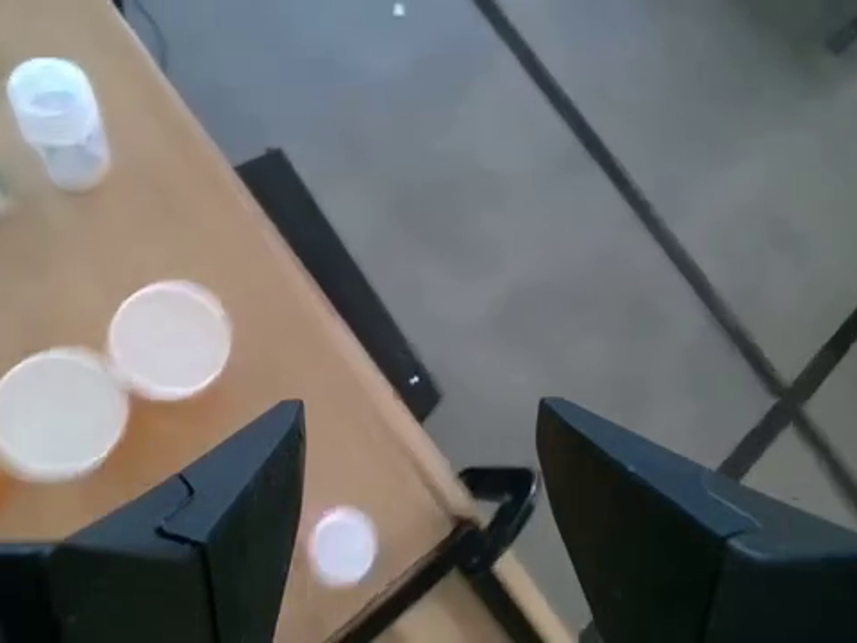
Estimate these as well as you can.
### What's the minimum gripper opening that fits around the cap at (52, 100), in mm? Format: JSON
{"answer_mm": 31}

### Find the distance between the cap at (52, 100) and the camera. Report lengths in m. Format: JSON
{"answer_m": 0.233}

